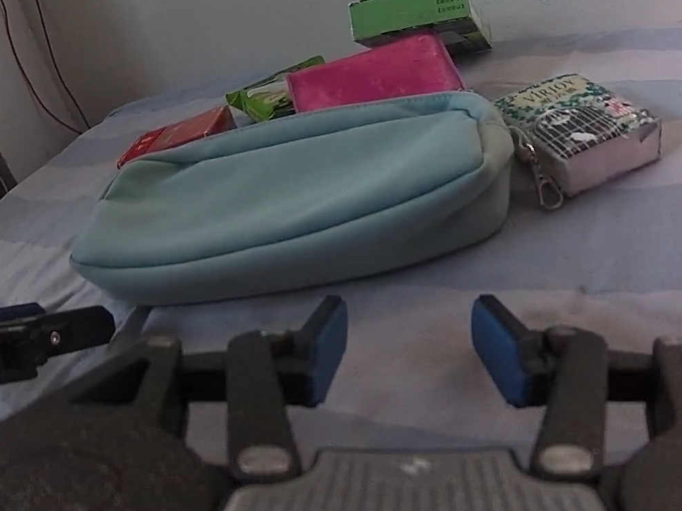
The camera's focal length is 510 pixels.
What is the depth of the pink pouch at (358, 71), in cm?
30.1
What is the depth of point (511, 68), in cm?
35.3
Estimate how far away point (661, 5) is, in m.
0.371
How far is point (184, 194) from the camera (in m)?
0.243
